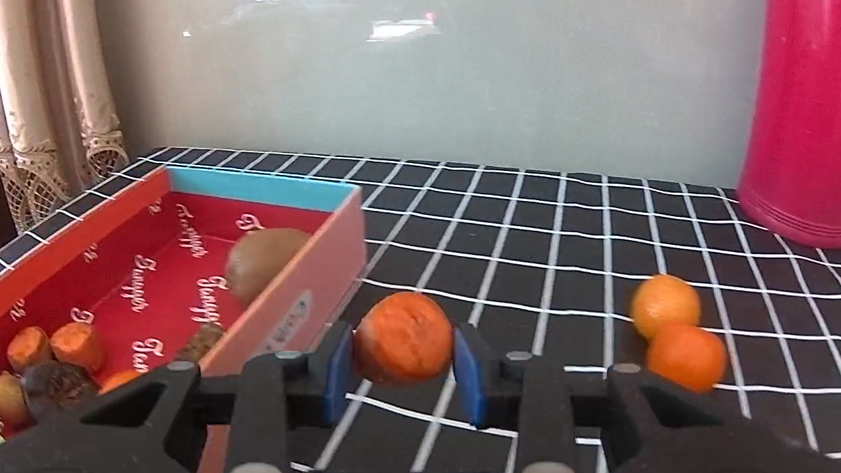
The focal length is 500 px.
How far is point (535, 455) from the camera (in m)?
0.061
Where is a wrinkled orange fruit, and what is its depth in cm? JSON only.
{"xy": [665, 301], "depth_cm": 22.4}
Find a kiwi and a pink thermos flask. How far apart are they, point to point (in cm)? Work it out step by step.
Kiwi: at (261, 256), depth ≈ 26.2 cm
Pink thermos flask: at (808, 114), depth ≈ 27.9 cm
Offset across the image ≈ 39.9 cm
Depth offset = 27.9 − 26.2 = 1.7 cm
Distance = √(offset across the image² + depth offset²) = √(39.9² + 1.7²) = 39.9 cm
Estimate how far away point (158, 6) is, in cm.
54.1
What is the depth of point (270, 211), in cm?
32.9
